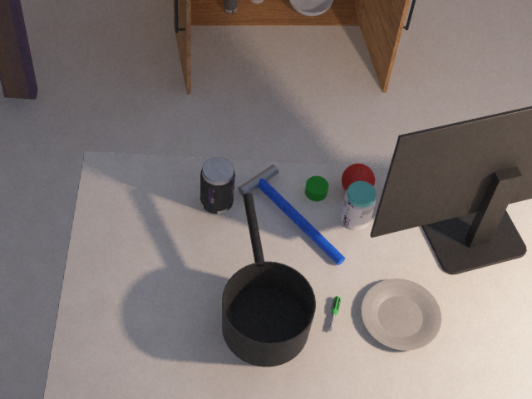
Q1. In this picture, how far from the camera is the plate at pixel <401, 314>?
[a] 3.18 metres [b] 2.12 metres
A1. [b] 2.12 metres

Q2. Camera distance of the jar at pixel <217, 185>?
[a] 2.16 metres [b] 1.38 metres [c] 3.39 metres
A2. [a] 2.16 metres

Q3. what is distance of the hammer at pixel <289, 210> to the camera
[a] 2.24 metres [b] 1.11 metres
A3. [a] 2.24 metres

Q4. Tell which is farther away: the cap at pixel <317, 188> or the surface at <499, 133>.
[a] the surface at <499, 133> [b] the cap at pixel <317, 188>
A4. [b] the cap at pixel <317, 188>

